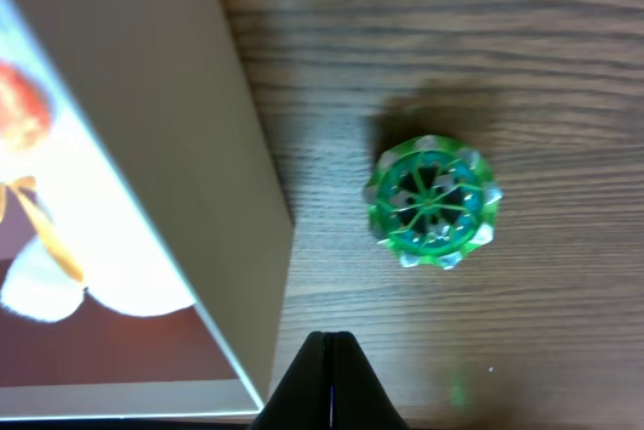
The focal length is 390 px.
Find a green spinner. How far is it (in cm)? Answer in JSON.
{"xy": [432, 192], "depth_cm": 14.9}
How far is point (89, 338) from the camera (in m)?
0.175
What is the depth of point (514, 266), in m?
0.214
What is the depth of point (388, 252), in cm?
21.2
